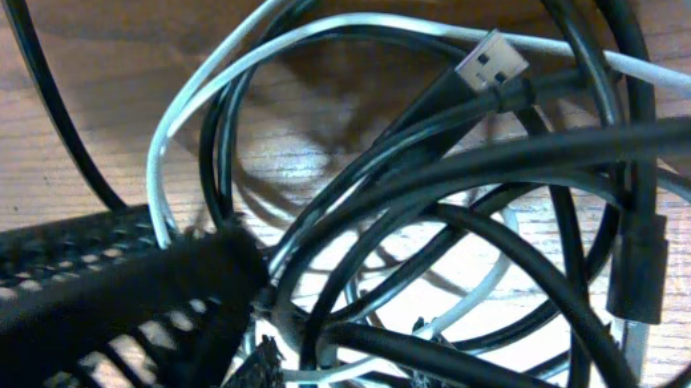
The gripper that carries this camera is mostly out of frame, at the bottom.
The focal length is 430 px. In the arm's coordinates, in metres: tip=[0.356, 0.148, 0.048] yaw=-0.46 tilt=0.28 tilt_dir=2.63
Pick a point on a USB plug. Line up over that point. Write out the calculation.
USB plug: pixel (492, 61)
Going straight down, the gripper lands at: (363, 304)
Gap right in the image: about 0.026 m
Gap up in the image: about 0.063 m
Image right, in the arm's axes = (cos(yaw), sin(yaw)) = (cos(-0.46), sin(-0.46)) = (0.896, -0.444)
Image up, in the arm's axes = (-sin(yaw), cos(yaw)) = (0.444, 0.896)
Move = gap right * image right + gap up * image up = 0.026 * (0.896, -0.444) + 0.063 * (0.444, 0.896) = (0.051, 0.045) m
Goal = tip + move = (0.356, 0.148) + (0.051, 0.045) = (0.407, 0.193) m
Distance to move = sqrt(0.051^2 + 0.045^2) = 0.068 m
Lined up already (within 0.02 m)? 0.068 >= 0.02, so no
